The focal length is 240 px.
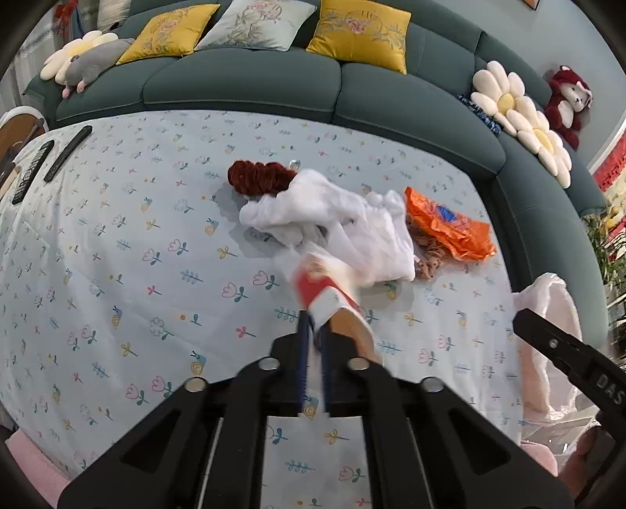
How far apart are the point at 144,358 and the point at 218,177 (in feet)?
0.714

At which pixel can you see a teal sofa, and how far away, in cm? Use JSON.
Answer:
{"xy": [243, 82], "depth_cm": 58.5}

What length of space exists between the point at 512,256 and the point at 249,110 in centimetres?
99.4

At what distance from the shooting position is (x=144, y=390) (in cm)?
14.2

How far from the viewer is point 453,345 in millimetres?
213

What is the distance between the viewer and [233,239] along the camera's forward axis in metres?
0.230

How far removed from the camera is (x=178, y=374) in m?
0.158

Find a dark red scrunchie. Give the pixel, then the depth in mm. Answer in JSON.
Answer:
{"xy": [258, 178], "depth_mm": 225}

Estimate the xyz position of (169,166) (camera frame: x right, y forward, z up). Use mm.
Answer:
(-192, 264, 117)

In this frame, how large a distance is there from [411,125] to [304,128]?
0.488 metres

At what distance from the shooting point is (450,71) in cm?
81.6

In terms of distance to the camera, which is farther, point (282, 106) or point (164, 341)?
point (282, 106)

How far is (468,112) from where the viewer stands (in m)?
0.719

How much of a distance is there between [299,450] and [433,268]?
221mm

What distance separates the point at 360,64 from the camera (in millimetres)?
753

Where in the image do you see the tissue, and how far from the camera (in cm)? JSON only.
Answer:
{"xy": [344, 231], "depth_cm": 20.4}

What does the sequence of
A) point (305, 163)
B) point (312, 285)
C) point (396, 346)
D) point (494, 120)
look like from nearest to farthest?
point (312, 285) → point (396, 346) → point (305, 163) → point (494, 120)

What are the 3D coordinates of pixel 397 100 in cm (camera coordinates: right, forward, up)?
(26.9, 63.1, 49.6)

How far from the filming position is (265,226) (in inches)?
8.74

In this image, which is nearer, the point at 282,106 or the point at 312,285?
the point at 312,285
